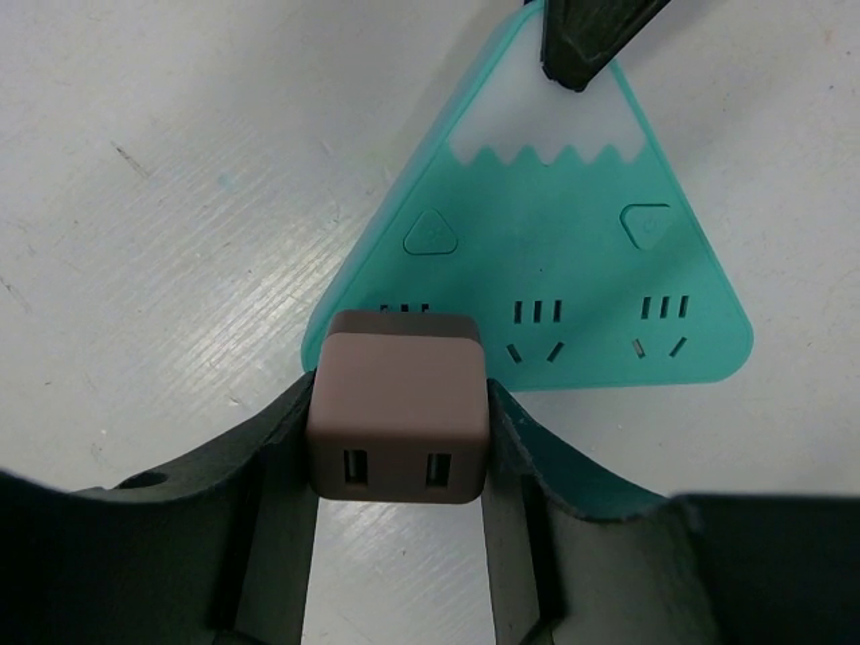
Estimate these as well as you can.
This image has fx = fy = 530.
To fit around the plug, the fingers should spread 1.5 inches.
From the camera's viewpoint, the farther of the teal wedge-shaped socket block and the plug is the teal wedge-shaped socket block.
